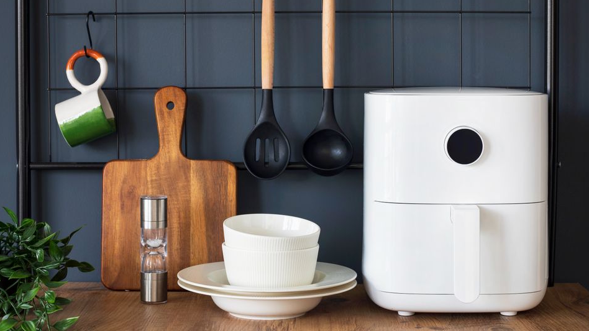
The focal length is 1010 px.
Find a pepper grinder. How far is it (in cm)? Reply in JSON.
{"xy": [153, 249], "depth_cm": 141.5}
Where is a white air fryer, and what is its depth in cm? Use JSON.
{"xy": [456, 199], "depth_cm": 131.3}
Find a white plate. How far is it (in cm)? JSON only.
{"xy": [267, 301], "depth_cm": 130.9}
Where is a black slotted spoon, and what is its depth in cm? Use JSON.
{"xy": [266, 126], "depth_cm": 148.6}
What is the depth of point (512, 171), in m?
1.317
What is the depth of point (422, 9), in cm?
152.6
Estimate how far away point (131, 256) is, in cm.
148.4
